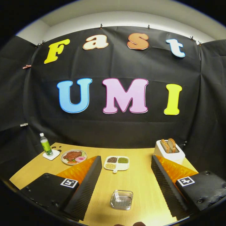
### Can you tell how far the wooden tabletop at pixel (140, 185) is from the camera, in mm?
377 mm.

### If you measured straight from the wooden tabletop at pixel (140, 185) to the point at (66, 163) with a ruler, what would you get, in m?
0.497 m.

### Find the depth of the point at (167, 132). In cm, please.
80.6 cm.

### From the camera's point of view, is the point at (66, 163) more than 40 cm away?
Yes.

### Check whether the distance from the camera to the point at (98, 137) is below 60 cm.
No.

